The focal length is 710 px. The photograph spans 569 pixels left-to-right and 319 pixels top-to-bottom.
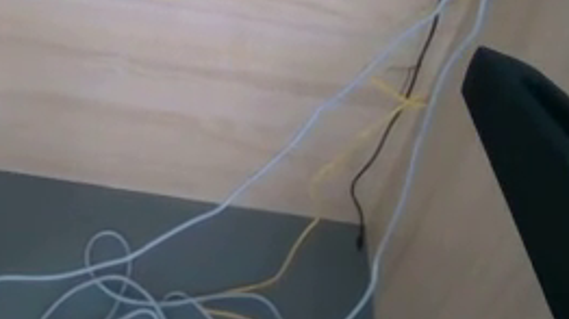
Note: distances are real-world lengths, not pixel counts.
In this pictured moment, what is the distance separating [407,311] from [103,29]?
61.7cm

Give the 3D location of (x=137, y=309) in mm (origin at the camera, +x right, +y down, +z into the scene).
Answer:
(-244, 247, 1193)

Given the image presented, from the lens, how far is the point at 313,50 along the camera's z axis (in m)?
1.113

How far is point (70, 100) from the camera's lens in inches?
46.31

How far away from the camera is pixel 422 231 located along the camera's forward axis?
112.8 cm

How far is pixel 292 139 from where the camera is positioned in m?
1.245

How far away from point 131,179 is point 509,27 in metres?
0.703

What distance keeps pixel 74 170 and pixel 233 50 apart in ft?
1.340

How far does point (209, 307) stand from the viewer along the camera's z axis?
1221 mm

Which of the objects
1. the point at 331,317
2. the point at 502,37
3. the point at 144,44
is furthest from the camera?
the point at 331,317

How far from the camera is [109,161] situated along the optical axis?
4.223ft

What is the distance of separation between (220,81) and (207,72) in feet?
0.090

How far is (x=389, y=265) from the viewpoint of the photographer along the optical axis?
4.047 feet

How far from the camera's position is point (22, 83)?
1.145 m

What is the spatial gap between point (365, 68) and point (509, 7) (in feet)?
0.831

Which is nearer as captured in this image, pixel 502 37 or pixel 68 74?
pixel 502 37

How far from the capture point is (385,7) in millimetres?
1059

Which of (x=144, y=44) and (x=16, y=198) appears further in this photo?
(x=16, y=198)

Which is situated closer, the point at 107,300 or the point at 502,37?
the point at 502,37

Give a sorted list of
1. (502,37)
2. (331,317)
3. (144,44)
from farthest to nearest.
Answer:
(331,317), (144,44), (502,37)

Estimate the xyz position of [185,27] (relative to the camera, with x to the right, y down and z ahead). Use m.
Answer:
(-0.149, -0.198, 1.071)

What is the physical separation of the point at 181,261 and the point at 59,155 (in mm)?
290

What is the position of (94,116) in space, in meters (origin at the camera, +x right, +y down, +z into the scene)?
(-0.325, -0.072, 1.203)
